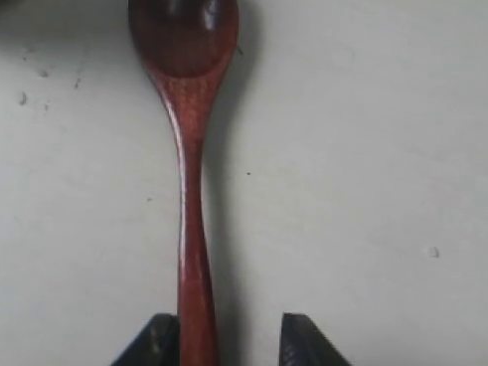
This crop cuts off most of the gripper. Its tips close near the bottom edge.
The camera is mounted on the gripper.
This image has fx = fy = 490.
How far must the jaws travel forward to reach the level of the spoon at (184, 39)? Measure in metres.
It's 0.089 m.

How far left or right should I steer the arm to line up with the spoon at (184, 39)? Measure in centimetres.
Should be 1.7 cm left.

